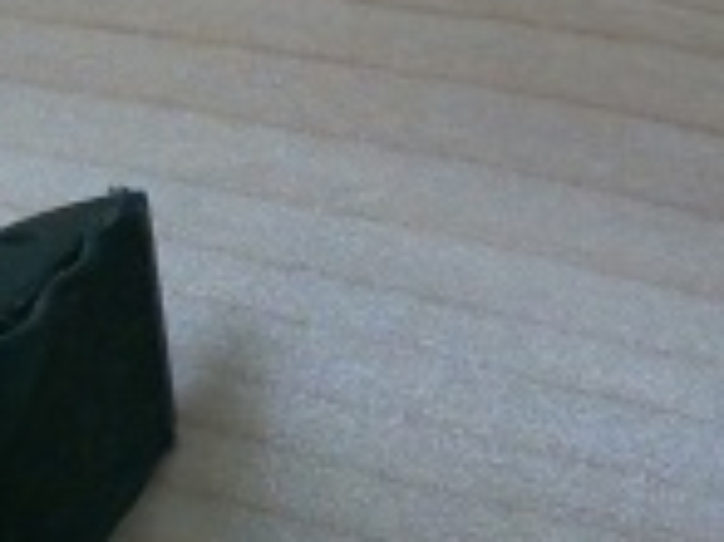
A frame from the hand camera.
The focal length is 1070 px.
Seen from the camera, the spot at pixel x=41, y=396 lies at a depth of 7.5 cm.
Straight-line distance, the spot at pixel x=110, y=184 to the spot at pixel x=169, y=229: 0.8 cm.
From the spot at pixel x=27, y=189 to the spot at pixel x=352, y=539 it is 4.9 cm.
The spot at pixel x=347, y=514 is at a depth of 10.0 cm.
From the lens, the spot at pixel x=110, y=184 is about 11.6 cm away.
